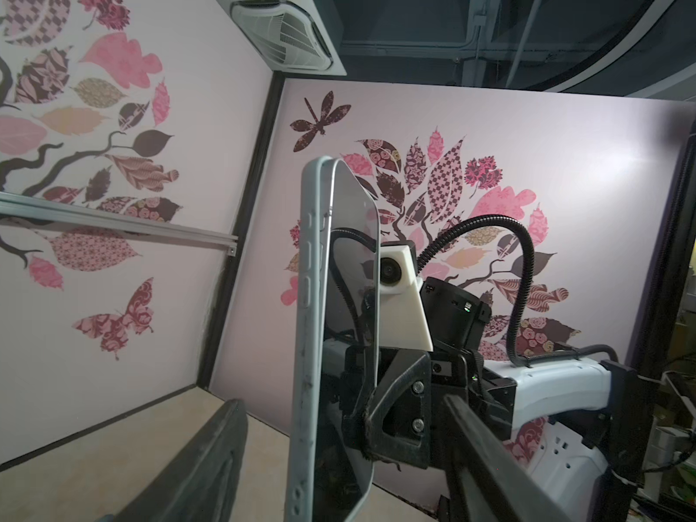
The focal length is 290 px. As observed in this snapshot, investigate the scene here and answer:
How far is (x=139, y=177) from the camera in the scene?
2.016 ft

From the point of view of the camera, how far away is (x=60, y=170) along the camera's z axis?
489mm

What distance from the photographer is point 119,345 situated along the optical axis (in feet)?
2.237

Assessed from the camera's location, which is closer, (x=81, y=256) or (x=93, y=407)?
(x=81, y=256)

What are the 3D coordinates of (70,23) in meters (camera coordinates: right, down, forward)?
(-0.447, -0.357, 0.441)

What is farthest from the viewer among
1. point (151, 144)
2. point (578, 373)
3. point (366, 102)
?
point (366, 102)

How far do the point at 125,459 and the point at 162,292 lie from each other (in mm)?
342

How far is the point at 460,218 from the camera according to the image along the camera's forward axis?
0.740 meters

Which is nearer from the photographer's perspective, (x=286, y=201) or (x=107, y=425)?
(x=107, y=425)

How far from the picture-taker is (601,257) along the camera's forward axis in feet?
2.122

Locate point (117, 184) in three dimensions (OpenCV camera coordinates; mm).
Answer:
(-472, -147, 576)

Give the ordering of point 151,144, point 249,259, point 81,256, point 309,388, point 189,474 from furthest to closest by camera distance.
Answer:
1. point 249,259
2. point 151,144
3. point 81,256
4. point 309,388
5. point 189,474

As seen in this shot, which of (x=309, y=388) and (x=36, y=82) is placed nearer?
(x=309, y=388)

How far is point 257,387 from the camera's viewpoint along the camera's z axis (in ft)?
2.916

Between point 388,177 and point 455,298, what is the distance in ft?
1.891

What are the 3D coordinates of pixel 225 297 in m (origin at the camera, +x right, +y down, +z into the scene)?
(-0.393, 0.107, 0.929)

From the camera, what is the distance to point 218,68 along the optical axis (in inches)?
28.13

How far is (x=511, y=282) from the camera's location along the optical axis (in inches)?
27.46

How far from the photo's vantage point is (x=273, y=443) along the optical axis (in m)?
0.732

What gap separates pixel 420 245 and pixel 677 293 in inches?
19.39

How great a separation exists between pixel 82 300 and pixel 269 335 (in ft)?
1.477

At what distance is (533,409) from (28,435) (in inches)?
33.25

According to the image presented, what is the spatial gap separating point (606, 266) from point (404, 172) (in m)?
0.487
